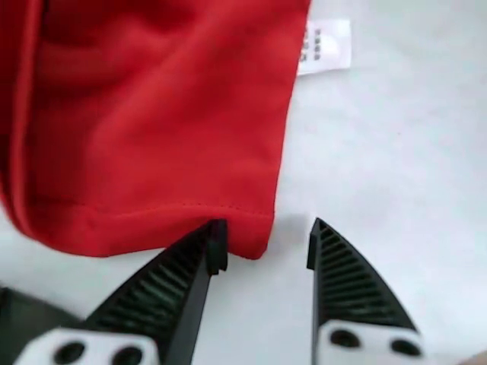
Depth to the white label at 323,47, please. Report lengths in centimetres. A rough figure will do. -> 11 centimetres.
